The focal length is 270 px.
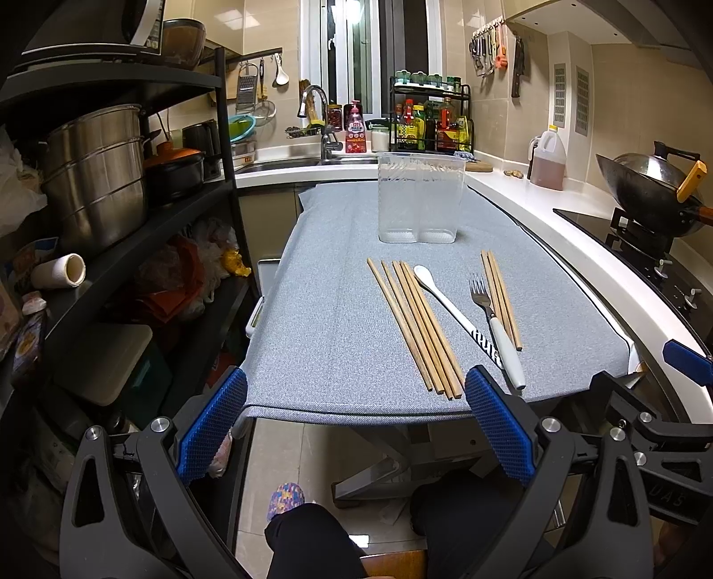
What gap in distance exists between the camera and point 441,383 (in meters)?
0.226

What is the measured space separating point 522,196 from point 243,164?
1.205 m

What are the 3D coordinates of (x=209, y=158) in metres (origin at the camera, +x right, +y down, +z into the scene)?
(-0.534, -0.474, 0.805)

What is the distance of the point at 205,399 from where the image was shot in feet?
0.259

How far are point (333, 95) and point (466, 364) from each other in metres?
1.534

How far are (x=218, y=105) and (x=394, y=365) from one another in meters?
0.923

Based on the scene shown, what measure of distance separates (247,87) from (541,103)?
1413 mm

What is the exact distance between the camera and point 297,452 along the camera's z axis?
85.1 centimetres

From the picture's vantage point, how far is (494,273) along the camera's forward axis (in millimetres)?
380

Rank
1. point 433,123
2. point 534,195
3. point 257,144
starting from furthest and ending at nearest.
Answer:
point 257,144
point 433,123
point 534,195

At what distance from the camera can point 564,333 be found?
0.878ft

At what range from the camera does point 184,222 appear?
0.560m

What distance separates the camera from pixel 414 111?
1.099 metres

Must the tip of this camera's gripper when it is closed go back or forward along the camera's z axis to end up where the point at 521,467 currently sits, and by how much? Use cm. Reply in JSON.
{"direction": "back", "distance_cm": 7.4}

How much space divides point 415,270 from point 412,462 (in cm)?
40.4

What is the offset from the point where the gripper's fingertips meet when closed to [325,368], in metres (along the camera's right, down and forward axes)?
(-0.029, 0.039, 0.117)

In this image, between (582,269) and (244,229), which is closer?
(582,269)

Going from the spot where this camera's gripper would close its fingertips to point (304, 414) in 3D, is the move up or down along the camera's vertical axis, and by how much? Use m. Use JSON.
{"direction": "down", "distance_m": 0.068}

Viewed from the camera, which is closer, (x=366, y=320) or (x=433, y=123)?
(x=366, y=320)

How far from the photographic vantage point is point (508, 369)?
0.223m

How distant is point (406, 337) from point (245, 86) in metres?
1.518

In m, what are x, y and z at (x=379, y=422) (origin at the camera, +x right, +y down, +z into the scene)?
(0.018, 0.108, 0.205)

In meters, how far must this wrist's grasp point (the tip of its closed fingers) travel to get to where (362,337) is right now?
0.153

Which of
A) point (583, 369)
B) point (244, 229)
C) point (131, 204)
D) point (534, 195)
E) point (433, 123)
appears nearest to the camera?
point (583, 369)

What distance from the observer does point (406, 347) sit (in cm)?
27.0

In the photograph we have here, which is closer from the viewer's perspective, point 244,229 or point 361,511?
point 361,511

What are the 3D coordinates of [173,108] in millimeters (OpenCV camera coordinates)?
(-812, -798, 803)
